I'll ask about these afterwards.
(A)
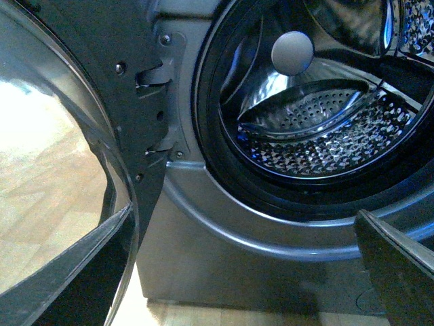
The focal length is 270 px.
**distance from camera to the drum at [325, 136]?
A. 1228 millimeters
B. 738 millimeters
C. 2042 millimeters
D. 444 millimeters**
B.

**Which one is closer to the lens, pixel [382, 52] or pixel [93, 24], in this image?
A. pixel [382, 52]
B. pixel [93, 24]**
B.

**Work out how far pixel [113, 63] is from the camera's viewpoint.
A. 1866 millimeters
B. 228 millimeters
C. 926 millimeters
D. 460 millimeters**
B.

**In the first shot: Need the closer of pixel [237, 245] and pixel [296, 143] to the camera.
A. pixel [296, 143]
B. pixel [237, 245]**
B.

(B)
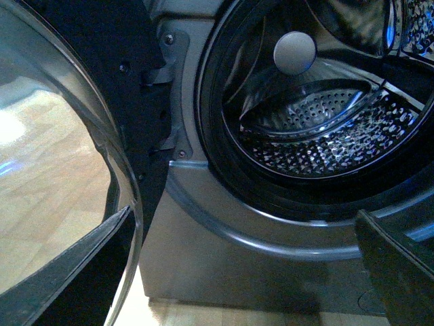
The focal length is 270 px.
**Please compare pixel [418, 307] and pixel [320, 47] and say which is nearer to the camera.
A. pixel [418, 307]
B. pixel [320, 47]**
A.

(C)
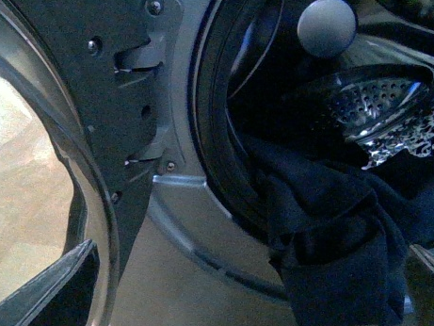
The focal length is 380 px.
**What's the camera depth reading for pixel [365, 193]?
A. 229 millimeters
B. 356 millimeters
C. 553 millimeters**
B.

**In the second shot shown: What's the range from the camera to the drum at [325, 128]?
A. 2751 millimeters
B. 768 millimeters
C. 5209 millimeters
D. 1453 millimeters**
B.

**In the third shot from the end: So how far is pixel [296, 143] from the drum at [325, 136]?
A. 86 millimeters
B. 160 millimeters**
A.

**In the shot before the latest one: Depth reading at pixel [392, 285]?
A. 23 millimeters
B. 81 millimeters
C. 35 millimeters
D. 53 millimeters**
B.

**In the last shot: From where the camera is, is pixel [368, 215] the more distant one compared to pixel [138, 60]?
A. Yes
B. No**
A.

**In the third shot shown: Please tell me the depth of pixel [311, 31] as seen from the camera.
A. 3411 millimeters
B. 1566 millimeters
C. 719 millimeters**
C.

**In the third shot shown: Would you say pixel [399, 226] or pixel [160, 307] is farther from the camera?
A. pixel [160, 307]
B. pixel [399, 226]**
A.

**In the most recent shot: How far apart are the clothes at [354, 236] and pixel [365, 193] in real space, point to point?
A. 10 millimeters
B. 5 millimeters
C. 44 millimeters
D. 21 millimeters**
C.

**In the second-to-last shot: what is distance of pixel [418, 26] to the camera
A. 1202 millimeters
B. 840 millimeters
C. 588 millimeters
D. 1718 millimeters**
C.

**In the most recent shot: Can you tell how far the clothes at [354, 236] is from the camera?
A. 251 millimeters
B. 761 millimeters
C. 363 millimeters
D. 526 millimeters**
C.

